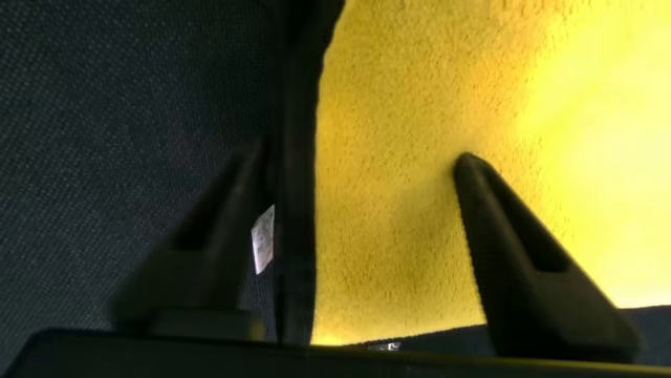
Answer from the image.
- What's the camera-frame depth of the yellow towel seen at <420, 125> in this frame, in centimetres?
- about 12 cm
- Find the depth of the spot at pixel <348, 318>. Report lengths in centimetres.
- about 14 cm
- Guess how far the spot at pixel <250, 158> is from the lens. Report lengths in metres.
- about 0.11 m
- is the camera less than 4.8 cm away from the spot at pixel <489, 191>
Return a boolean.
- false
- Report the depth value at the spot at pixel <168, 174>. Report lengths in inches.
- about 5 in
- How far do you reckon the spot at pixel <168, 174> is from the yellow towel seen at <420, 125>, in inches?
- about 4 in
